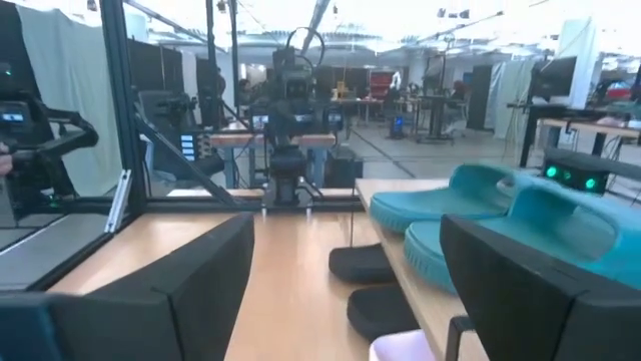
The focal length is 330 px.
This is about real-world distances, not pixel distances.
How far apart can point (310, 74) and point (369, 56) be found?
4.110m

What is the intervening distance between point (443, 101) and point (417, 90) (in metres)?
0.435

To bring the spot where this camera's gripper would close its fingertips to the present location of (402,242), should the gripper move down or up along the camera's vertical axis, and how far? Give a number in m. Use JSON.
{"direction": "down", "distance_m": 0.038}

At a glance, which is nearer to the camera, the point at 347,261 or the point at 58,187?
the point at 347,261

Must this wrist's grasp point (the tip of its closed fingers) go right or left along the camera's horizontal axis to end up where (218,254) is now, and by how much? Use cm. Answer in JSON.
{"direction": "left", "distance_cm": 3.5}

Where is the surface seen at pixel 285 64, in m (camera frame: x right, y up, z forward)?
(-0.065, 0.233, 0.653)

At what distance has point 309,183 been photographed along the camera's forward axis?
2.667 ft

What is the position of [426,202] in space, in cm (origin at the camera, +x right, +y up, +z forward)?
(11.0, -2.1, 33.2)

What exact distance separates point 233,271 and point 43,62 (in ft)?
13.125

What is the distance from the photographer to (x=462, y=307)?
219 millimetres

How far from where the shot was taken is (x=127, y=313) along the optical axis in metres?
0.049

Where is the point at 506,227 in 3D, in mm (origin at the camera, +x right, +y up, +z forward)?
(167, -41, 289)

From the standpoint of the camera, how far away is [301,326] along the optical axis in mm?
417

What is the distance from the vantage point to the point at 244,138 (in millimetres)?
1809

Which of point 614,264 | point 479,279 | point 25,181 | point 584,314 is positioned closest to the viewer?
point 584,314

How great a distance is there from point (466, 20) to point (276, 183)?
4.776 meters

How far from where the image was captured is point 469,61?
4.596m

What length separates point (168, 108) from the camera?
2084 millimetres

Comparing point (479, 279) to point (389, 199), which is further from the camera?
point (389, 199)

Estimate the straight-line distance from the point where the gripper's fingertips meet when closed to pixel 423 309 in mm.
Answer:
141

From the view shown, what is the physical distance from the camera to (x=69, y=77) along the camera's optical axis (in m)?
3.076

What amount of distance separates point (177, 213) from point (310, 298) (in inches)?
18.28

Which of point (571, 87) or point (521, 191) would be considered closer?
point (521, 191)

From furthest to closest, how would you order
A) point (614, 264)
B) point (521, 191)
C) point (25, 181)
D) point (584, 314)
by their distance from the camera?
1. point (25, 181)
2. point (521, 191)
3. point (614, 264)
4. point (584, 314)

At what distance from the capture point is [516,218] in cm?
30.6

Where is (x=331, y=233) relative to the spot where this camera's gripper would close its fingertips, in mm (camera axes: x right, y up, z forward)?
(16, -88, 570)

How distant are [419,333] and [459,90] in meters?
4.941
